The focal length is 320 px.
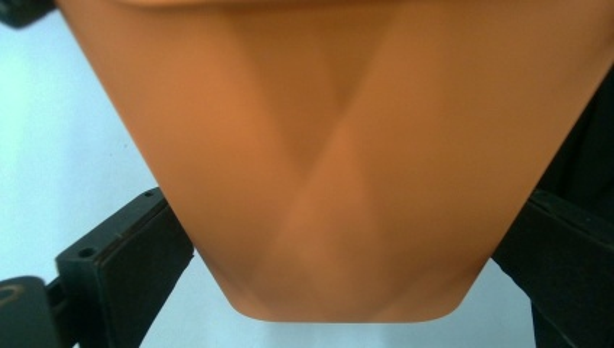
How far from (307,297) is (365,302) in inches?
0.70

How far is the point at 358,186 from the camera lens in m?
0.061

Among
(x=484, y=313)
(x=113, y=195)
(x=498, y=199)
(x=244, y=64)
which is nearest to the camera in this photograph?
(x=244, y=64)

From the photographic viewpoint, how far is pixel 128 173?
168 mm

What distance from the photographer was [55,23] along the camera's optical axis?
0.607 feet

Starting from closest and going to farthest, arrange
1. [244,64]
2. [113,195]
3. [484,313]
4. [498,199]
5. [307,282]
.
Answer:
[244,64]
[498,199]
[307,282]
[484,313]
[113,195]

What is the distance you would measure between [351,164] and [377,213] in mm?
15

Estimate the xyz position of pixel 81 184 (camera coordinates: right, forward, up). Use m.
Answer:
(-0.123, 0.170, -0.006)

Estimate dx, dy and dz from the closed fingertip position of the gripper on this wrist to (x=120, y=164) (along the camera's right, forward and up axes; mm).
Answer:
(-110, 56, 13)

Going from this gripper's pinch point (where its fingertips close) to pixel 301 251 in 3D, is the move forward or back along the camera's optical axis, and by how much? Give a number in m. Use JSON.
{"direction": "back", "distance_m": 0.036}

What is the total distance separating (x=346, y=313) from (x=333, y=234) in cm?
4.5

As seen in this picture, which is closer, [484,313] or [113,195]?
[484,313]

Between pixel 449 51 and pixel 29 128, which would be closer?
pixel 449 51

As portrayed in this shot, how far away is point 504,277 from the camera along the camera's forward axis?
0.140 m

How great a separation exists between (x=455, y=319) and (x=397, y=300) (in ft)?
0.215

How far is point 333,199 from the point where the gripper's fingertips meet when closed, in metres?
0.050

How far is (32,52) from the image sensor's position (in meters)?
0.184

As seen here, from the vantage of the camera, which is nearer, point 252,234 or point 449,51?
point 449,51

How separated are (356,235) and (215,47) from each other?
5.0 centimetres

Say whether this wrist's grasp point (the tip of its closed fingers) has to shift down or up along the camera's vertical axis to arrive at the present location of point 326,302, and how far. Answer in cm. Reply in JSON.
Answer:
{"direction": "down", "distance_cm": 3.2}

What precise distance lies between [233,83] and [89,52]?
0.90 inches

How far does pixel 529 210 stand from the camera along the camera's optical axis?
0.231 ft

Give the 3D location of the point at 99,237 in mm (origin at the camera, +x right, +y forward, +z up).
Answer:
(-41, 62, -12)

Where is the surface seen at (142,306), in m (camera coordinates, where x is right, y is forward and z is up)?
(-0.034, 0.065, -0.028)

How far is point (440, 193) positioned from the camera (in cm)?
6.1

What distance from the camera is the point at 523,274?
7.2 cm

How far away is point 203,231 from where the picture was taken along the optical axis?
0.235ft
